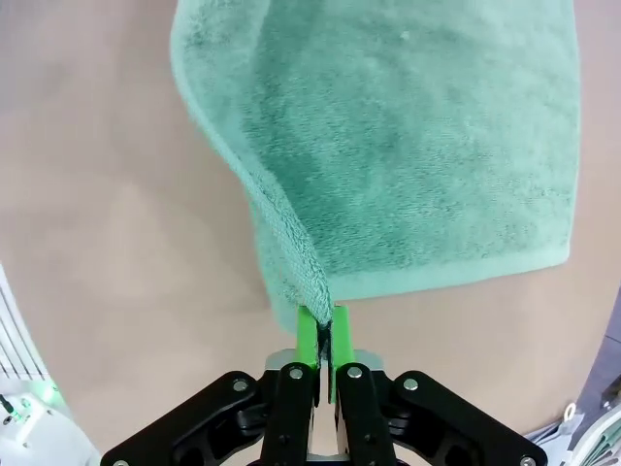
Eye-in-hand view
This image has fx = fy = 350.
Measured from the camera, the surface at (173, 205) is 20.4 centimetres away.
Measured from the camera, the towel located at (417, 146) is 20.9 centimetres away.
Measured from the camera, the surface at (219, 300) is 22.8 centimetres away.
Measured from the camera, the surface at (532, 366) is 30.0 centimetres away.
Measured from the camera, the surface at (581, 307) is 28.6 centimetres away.
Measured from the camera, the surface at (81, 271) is 20.8 centimetres away.
